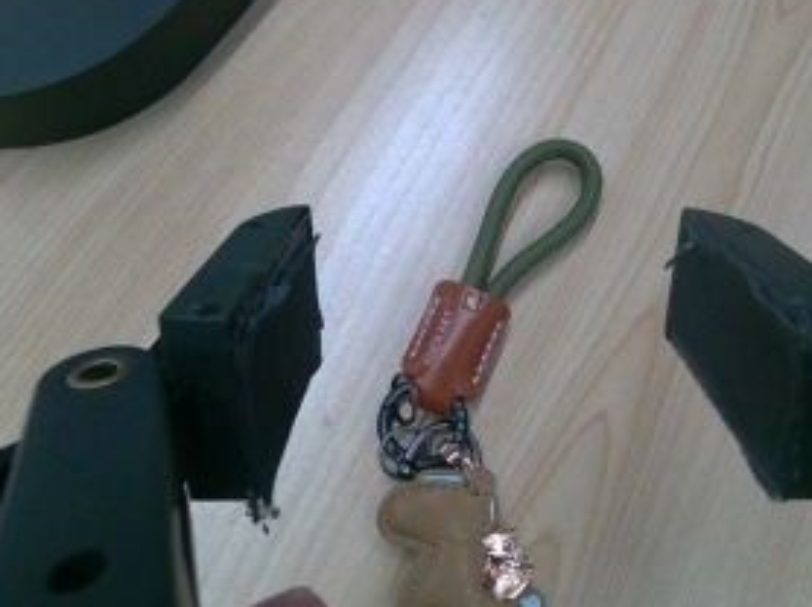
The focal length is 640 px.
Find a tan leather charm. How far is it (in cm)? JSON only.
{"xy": [457, 339], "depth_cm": 19.6}
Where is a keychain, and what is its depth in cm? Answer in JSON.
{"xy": [471, 576], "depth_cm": 17.8}
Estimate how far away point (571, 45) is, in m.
0.25
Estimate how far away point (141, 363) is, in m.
0.07
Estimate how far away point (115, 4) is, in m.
0.24
